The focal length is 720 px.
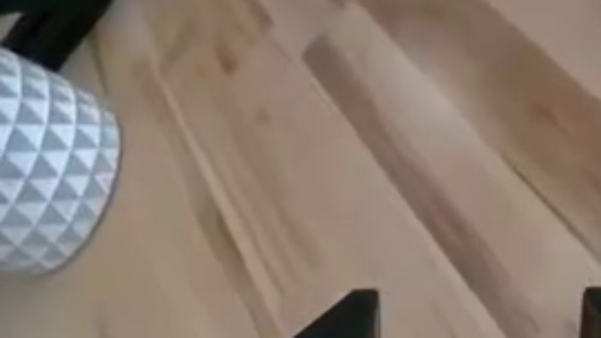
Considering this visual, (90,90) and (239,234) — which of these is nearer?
(239,234)

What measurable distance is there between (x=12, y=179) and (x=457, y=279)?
10.79 inches

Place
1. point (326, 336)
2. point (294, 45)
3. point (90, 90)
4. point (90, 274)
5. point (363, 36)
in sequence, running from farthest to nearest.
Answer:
point (90, 90) → point (90, 274) → point (294, 45) → point (363, 36) → point (326, 336)

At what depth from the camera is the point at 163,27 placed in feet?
1.699

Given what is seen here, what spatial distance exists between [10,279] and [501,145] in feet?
1.249

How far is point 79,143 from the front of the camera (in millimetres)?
467

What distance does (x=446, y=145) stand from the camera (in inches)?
12.32

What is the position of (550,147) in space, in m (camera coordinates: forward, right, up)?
(0.275, 0.100, 0.009)

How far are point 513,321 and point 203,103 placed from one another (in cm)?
25.4

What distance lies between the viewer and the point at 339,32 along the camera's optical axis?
390mm

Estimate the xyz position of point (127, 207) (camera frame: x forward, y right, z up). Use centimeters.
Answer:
(46.6, -10.3, -2.4)

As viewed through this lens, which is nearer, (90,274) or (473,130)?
(473,130)

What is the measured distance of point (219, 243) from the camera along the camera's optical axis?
1.292ft

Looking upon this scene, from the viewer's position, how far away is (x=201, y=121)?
0.446 metres

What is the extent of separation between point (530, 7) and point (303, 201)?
14.2 centimetres

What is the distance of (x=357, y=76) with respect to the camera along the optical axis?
36.7cm

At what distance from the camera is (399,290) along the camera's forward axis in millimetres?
301

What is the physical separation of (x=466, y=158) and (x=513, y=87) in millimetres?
36

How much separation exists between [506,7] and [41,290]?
0.351 metres

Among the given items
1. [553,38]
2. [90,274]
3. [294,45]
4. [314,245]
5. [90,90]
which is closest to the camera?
[553,38]

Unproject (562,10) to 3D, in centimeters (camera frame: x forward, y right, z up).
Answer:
(29.5, 11.1, 6.8)

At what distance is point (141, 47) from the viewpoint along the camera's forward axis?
0.529m

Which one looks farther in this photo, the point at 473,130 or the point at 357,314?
the point at 473,130
